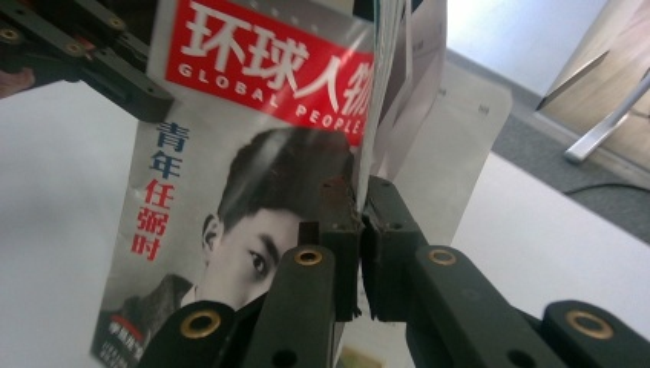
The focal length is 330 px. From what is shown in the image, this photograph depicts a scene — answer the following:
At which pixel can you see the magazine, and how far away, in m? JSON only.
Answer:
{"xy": [253, 154], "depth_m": 0.178}

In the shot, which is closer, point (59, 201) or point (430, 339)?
point (430, 339)

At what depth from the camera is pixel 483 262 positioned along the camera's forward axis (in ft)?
1.03

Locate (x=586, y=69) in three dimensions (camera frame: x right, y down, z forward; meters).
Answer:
(1.409, -0.618, 1.769)

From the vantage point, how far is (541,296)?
0.973 feet

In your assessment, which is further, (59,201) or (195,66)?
(59,201)

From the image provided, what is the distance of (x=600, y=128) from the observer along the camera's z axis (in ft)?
4.88

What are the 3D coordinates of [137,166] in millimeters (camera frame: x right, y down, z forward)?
(-103, -10, 183)

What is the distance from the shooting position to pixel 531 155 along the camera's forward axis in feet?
4.59

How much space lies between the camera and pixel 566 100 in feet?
5.43

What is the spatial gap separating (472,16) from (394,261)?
189.0cm

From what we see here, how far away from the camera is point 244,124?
177mm

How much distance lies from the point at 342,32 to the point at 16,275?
33.3cm

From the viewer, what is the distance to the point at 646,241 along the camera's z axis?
114.9 cm

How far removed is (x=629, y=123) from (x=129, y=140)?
2.08m

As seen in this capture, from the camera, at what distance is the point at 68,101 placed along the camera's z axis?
1.429ft

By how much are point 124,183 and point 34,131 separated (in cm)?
15.7

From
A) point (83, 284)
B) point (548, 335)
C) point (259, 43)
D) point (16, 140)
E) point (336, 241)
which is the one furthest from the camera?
point (16, 140)
